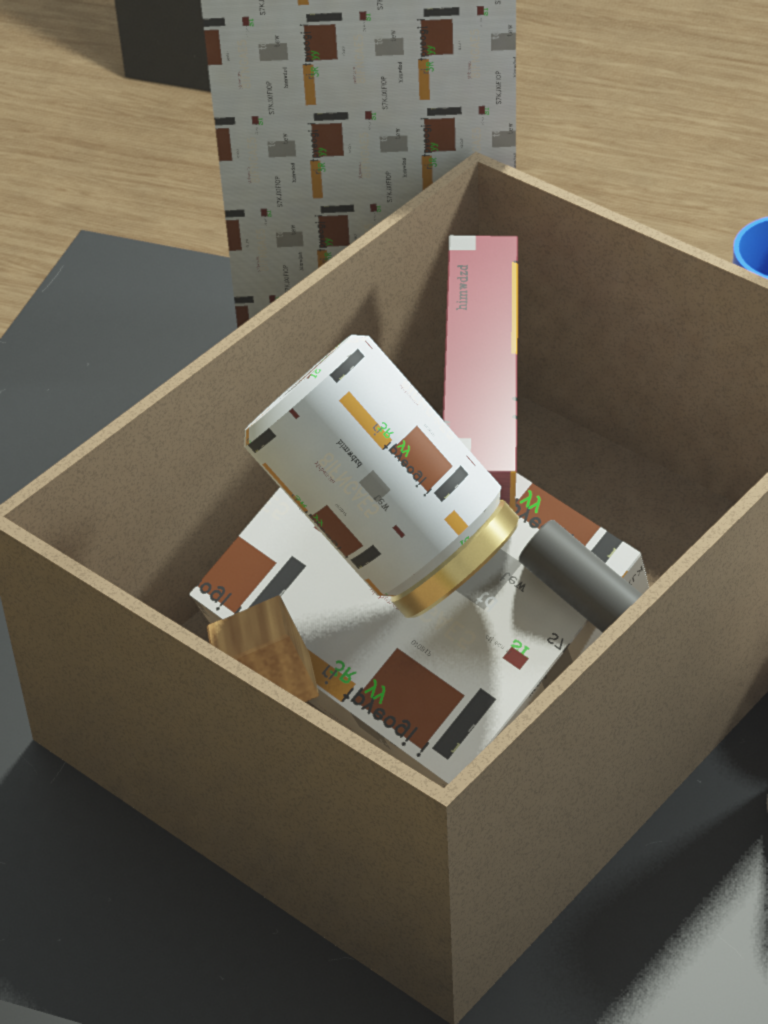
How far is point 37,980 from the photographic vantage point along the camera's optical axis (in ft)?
3.736

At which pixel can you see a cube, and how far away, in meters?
[268,646], 1.138 meters

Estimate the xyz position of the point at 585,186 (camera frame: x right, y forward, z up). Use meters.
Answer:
(0.262, 2.937, 0.423)

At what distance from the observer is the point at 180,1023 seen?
3.664 feet

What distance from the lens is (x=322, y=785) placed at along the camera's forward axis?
1058 mm

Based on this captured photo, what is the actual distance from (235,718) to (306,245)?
41.6 cm

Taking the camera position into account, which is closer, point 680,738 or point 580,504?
point 680,738

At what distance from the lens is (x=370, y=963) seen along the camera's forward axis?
3.711 feet

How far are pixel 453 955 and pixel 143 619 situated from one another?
0.713ft

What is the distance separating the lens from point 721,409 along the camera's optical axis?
1326mm

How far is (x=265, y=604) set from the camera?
1.169m

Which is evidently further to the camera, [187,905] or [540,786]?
[187,905]

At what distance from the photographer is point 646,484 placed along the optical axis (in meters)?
1.379

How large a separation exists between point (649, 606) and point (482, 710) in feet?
0.417

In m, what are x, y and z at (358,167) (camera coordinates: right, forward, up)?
(-0.015, 1.359, 0.207)

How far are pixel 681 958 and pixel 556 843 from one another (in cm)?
9.1

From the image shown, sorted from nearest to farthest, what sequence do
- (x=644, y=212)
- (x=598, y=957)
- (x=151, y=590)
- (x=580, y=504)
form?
(x=598, y=957), (x=151, y=590), (x=580, y=504), (x=644, y=212)

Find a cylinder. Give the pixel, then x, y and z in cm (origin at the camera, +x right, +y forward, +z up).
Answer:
[578, 575], at (10.0, 115.8, -3.3)

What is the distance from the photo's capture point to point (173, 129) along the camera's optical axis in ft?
10.079
